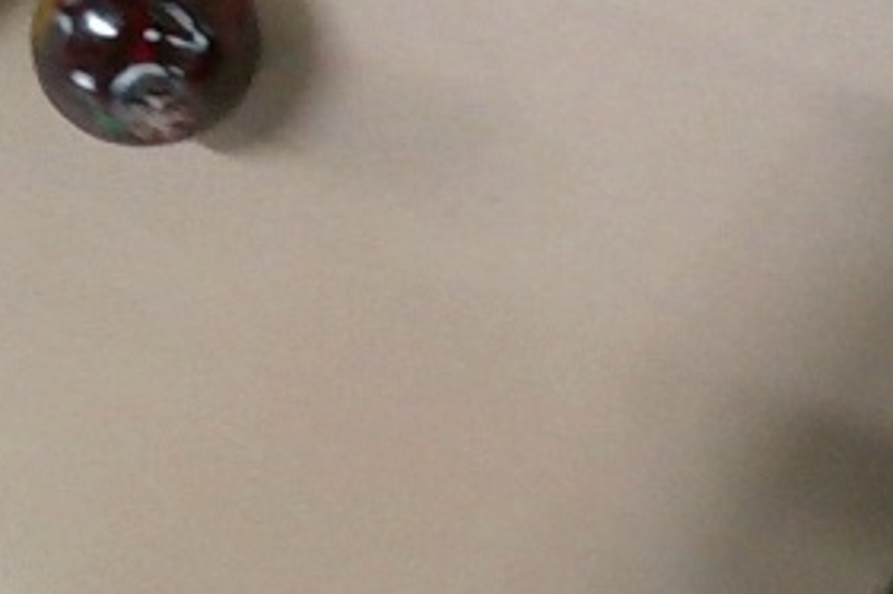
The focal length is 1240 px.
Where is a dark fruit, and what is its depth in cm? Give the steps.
Pixel: (141, 39)
Edges: (33, 38), (259, 38)
Apparent size = 259 - 33 = 226 px
Real size ≈ 5.9 cm
Depth = focal length * real size / apparent size = 1240 * 5.9 / 226 = 32.4 cm
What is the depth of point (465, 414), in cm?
37.6
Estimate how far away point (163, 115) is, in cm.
32.7
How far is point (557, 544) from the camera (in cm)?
38.0
